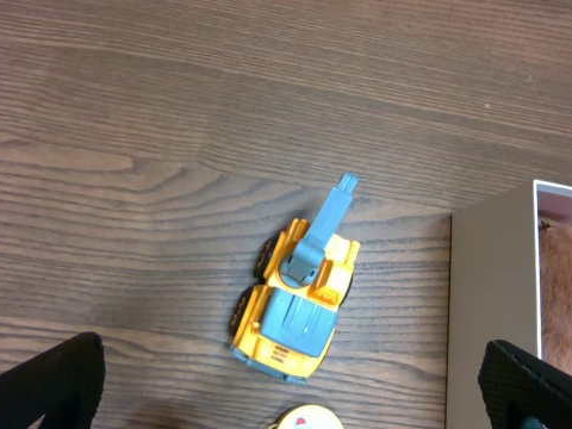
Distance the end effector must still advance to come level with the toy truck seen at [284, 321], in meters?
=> 0.096 m
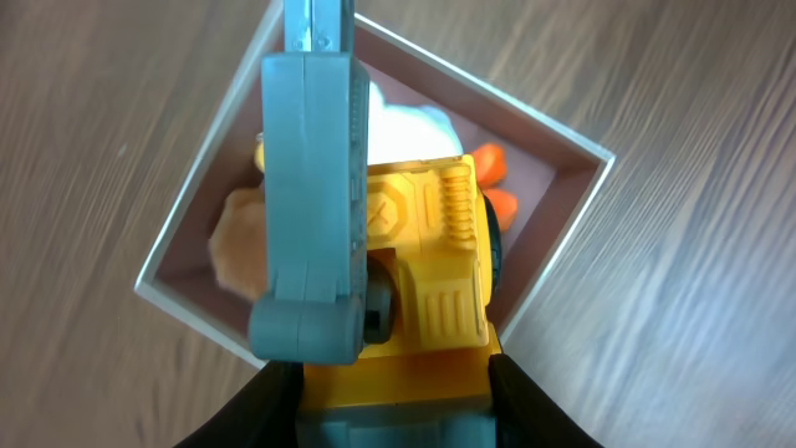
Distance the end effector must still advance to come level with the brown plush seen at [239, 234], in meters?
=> 0.132 m
